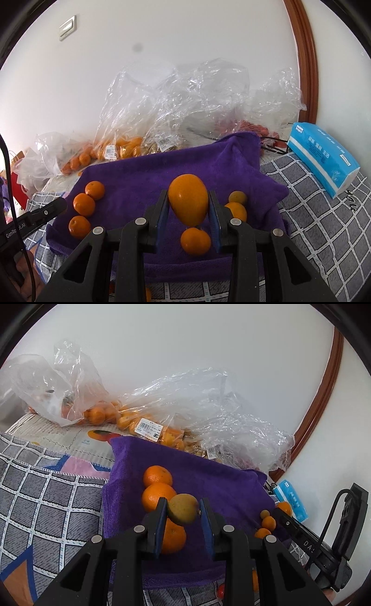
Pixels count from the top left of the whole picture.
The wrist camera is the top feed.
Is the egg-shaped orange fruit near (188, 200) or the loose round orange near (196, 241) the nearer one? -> The egg-shaped orange fruit
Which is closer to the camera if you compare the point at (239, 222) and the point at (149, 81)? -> The point at (239, 222)
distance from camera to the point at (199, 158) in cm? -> About 26.5 cm
